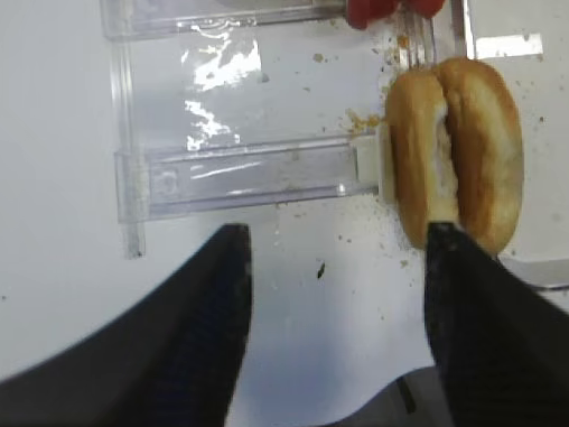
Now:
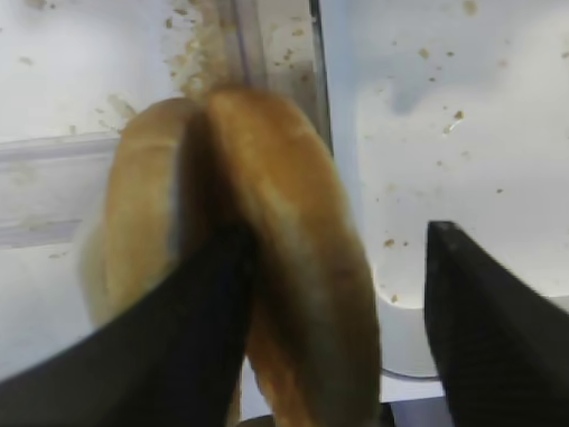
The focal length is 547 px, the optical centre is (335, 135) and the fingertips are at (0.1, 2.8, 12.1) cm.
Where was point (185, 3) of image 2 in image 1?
[391, 59]
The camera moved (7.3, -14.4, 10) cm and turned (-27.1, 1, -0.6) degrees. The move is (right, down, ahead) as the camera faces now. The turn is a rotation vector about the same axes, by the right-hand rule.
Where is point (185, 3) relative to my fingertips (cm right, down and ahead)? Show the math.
Match in image 1: (391, 59)
Lens distortion: small
Without the rotation = (391, 59) rotated by (27.1, -1, 0.6) degrees = (394, -247)
Disparity in y = -247 − 3 = -250 px
Pixels from centre = -247 − 135 = -382 px
Depth = (focal length × move down − pixels from centre × move ahead) / disparity = (547 × (-14.4) − (-382) × 10) / (-250) = (-7876.8 − (-3820)) / (-250) = -4056.8 / (-250) = 16.2 cm
Right of the camera = (x − centre x) × depth / focal length = (185 − 335) × 16.2 / 547 = -4.4 cm
Down from the camera = (y − centre y) × depth / focal length = (3 − 135) × 16.2 / 547 = -3.9 cm
From the fingertips = (right, down, depth) − fingertips = (-4.4, -3.9, 16.2) − (0.1, 2.8, 12.1) = (-4.5, -6.7, 4.1) cm
Would closing now pinch that exact spot? no
